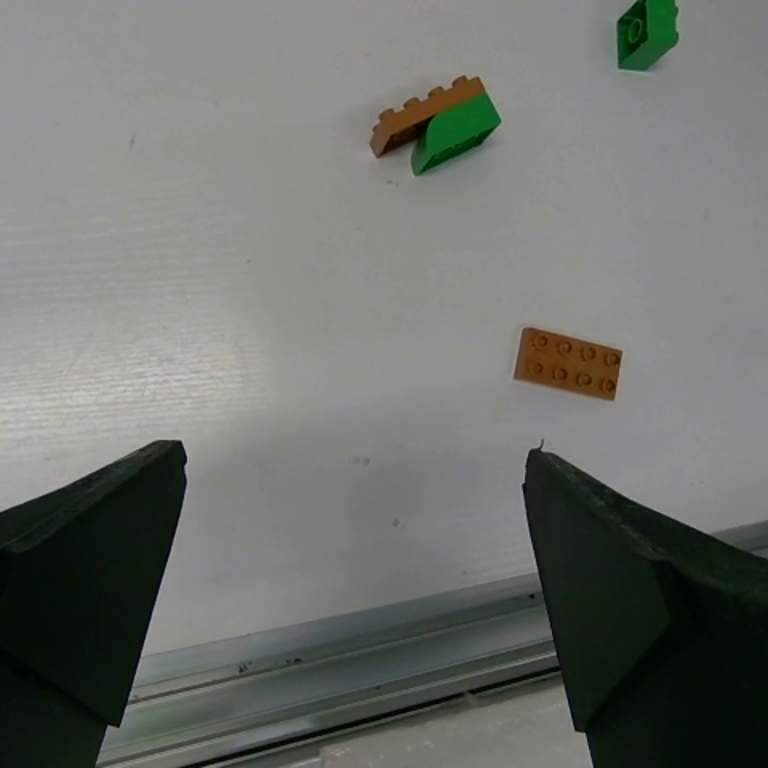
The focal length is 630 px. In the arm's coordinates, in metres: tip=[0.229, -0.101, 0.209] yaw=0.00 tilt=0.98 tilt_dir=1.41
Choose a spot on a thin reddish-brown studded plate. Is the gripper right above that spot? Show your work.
Thin reddish-brown studded plate: pixel (559, 360)
Going straight down, the gripper lands at: (282, 447)
Offset right in the picture: about 0.162 m
Offset up in the picture: about 0.051 m
Picture right, in the arm's axes = (cos(yaw), sin(yaw)) = (cos(0.00), sin(0.00)) = (1.000, 0.000)
Picture up, in the arm's axes = (-sin(yaw), cos(yaw)) = (0.000, 1.000)
Move = offset right * picture right + offset up * picture up = 0.162 * (1.000, 0.000) + 0.051 * (0.000, 1.000) = (0.162, 0.051) m
New position = tip + move = (0.229, -0.101) + (0.162, 0.051) = (0.391, -0.050) m
Distance to move = sqrt(0.162^2 + 0.051^2) = 0.170 m
Lined up (within 0.02 m)? 0.170 >= 0.02, so no
